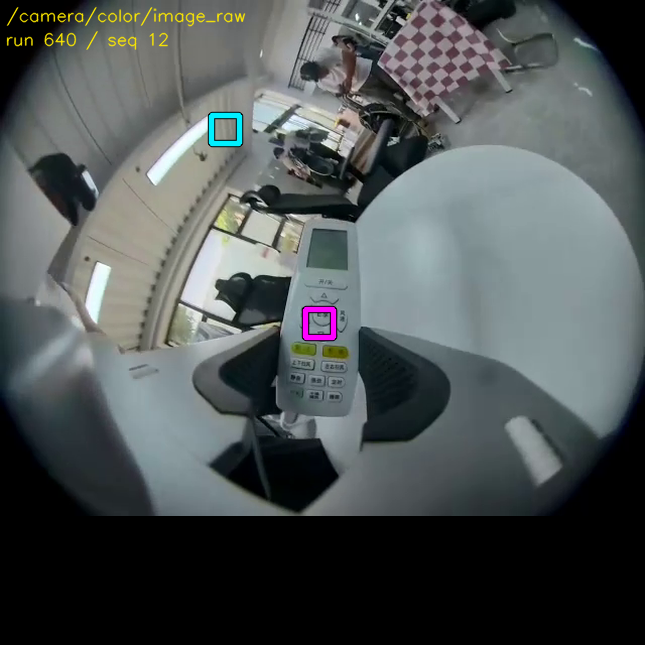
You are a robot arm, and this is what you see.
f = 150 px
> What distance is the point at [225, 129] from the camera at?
7.4 feet
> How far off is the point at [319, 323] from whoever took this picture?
0.3 feet
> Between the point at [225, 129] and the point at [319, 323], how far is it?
12.8 feet
